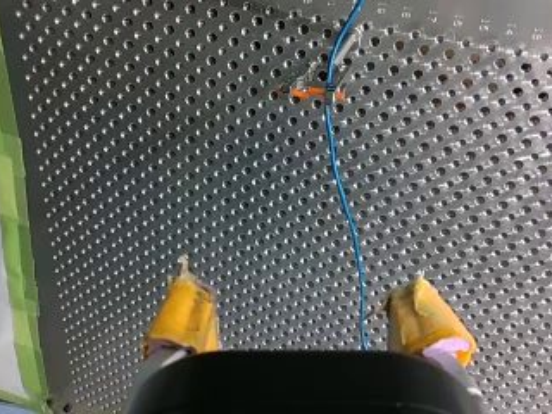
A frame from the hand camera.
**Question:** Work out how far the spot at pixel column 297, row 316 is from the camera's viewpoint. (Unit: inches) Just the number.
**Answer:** 23.2

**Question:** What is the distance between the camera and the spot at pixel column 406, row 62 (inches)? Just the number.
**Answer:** 16.8

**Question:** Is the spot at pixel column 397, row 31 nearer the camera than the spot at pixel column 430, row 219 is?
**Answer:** Yes

